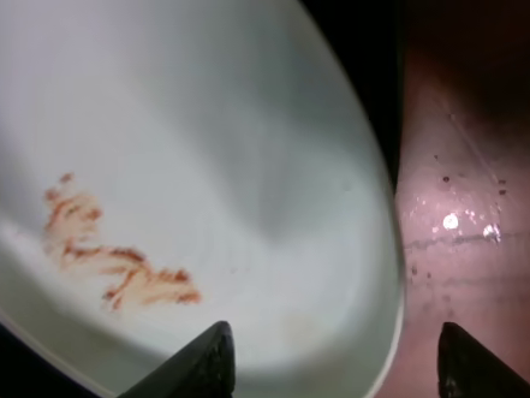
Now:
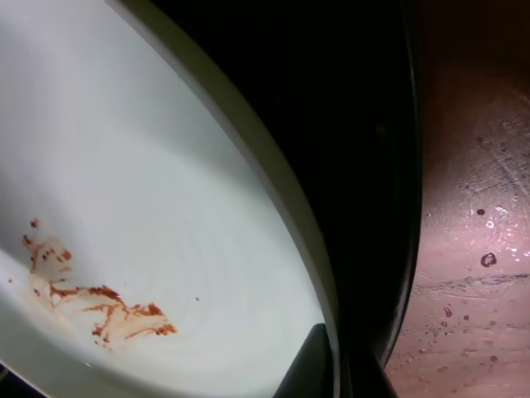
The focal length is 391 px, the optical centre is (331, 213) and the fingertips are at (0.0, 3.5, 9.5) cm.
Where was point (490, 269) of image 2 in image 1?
[451, 231]
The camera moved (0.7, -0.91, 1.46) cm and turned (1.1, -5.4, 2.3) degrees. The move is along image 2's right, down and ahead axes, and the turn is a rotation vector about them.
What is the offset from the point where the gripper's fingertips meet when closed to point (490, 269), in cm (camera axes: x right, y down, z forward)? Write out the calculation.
Match in image 1: (451, 231)
Lens distortion: small
Corrected for the turn = (451, 231) rotated by (-1.1, 5.4, -2.3) degrees = (494, 234)
Disparity in y = 234 - 269 = -35 px
Pixels from centre = 234 - 213 = 21 px
Depth = (focal length × move down - pixels from centre × move ahead) / disparity = (391 × (-0.91) - 21 × 1.46) / (-35) = (-355.81 - 30.66) / (-35) = -386.47 / (-35) = 11.0 cm
Right of the camera = (x - centre x) × depth / focal length = (490 - 331) × 11.0 / 391 = 4.5 cm
Down from the camera = (y - centre y) × depth / focal length = (269 - 213) × 11.0 / 391 = 1.6 cm
From the fingertips = (right, down, depth) - fingertips = (4.5, 1.6, 11.0) - (0.0, 3.5, 9.5) = (4.5, -1.9, 1.5) cm
Between the fingers? no
